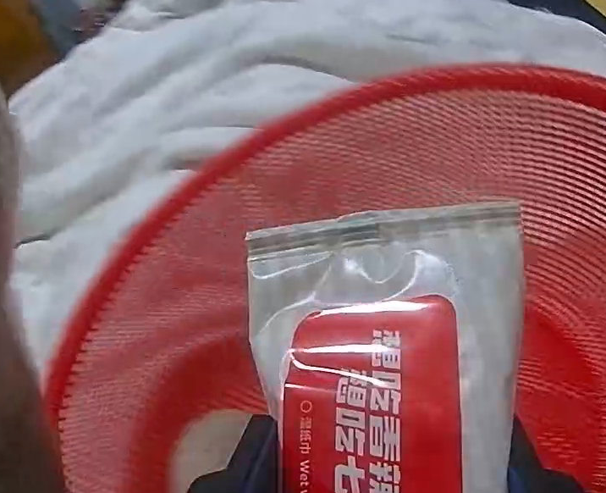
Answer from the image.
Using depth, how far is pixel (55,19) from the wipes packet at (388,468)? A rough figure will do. 2633 mm.
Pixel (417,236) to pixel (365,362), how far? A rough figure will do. 33 mm.
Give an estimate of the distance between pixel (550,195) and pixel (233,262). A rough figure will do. 190 mm.
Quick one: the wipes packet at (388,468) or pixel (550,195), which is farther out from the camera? Pixel (550,195).
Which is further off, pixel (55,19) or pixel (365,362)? Pixel (55,19).
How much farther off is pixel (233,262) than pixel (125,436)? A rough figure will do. 69 mm.
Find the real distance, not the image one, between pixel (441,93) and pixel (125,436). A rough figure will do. 254 mm.
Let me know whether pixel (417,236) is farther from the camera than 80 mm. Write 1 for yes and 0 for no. 1
